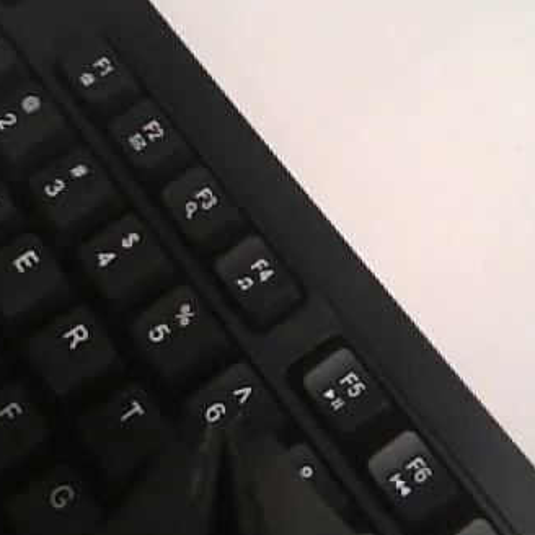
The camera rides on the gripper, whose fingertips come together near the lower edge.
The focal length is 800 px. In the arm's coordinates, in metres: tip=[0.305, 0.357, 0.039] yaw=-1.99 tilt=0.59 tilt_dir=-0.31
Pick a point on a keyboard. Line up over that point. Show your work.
Keyboard: at (0, 247)
Where the gripper would land: (227, 511)
Gap right in the picture ≈ -0.048 m
Gap up in the picture ≈ 0.053 m
Picture right, in the arm's axes = (cos(yaw), sin(yaw)) = (cos(-1.99), sin(-1.99)) = (-0.407, -0.913)
Picture up, in the arm's axes = (-sin(yaw), cos(yaw)) = (0.913, -0.407)
Move = gap right · picture right + gap up · picture up = -0.048 · (-0.407, -0.913) + 0.053 · (0.913, -0.407) = (0.068, 0.022) m
Target = tip + move = (0.305, 0.357) + (0.068, 0.022) = (0.373, 0.379) m
Length of the move = √(0.068² + 0.022²) = 0.071 m
Lined up before the move (within 0.02 m)? 0.071 ≥ 0.02, so no
